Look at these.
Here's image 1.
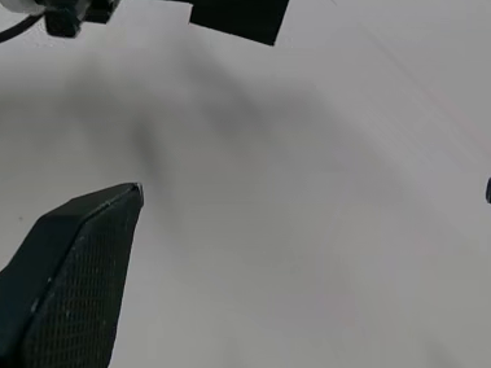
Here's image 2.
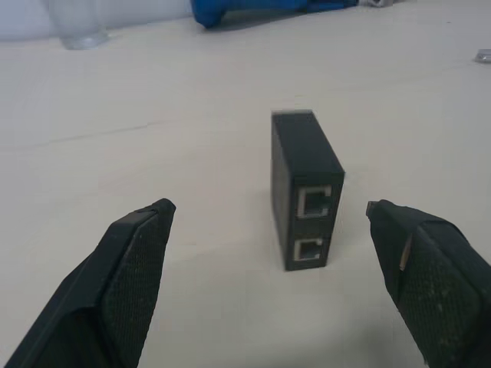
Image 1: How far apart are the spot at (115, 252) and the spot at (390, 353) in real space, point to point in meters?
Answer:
0.143m
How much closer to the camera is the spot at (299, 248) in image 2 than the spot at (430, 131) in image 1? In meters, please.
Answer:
0.173m
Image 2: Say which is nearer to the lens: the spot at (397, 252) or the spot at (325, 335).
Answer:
the spot at (397, 252)
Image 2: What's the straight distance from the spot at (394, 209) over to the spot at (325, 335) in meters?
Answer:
0.050m
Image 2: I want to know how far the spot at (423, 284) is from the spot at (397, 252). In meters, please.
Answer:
0.013m
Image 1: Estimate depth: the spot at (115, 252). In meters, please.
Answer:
0.088m
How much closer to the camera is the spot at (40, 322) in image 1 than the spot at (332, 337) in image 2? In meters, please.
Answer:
0.039m
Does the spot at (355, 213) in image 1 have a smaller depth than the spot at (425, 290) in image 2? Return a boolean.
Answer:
false
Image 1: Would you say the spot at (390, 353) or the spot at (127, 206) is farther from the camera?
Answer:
the spot at (390, 353)
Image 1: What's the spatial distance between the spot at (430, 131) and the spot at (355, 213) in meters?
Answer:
0.084m
